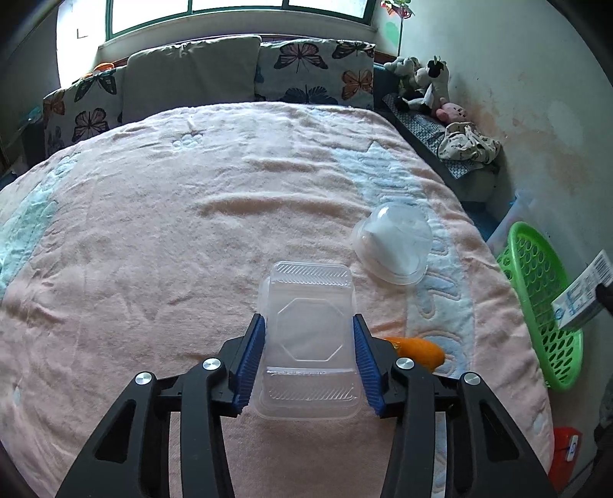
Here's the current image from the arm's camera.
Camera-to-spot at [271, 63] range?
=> About 686 mm
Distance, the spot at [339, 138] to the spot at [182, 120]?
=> About 239 mm
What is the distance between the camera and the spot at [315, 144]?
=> About 262 mm
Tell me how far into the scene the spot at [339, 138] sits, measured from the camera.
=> About 285 mm
